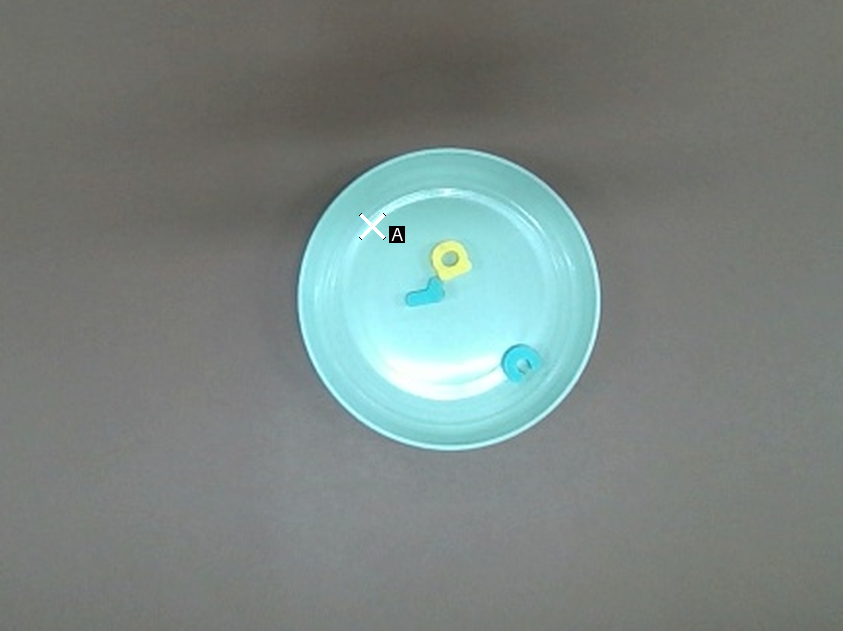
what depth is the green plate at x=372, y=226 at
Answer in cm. 51.5 centimetres
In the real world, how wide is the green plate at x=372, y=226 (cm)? 19.8 centimetres
